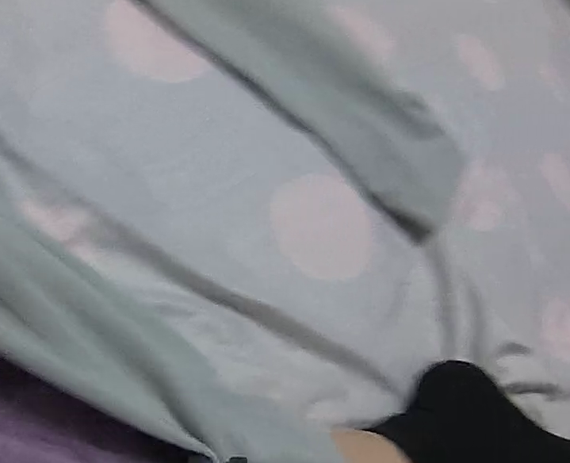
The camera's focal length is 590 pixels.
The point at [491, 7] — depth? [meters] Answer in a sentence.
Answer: The range from the camera to the point at [491, 7] is 0.69 m.
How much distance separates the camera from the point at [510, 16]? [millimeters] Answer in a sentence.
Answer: In this image, the depth of the point at [510, 16] is roughly 721 mm.
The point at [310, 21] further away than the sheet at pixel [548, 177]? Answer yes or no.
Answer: no
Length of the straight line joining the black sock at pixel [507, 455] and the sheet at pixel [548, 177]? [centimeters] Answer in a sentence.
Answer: The black sock at pixel [507, 455] and the sheet at pixel [548, 177] sit about 34 cm from each other.
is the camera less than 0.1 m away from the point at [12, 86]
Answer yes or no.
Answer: no
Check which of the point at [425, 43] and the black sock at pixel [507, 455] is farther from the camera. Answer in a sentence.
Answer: Of the point at [425, 43] and the black sock at pixel [507, 455], the more remote from the camera is the point at [425, 43].
